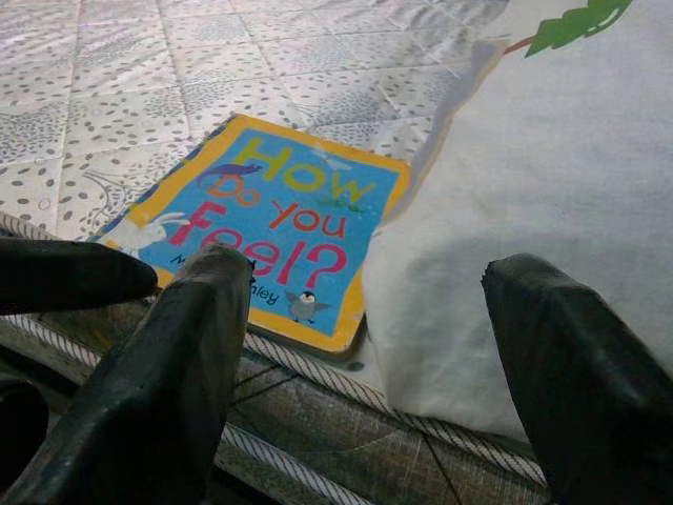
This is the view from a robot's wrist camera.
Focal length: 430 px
Guess how far the book located at (273, 222) is from the lens. In cm, please.
Around 29.2 centimetres
Guess how far the point at (261, 269) is from the lens. In cm, please.
Around 26.3 centimetres
Guess how far the point at (347, 67) is from the lens. In cm, please.
Around 48.1 centimetres
Guess how far the point at (300, 309) is from the lens. In cm, please.
Around 24.4 centimetres
Guess how far the point at (553, 392) is from the lens. In cm, please.
Around 7.3 centimetres
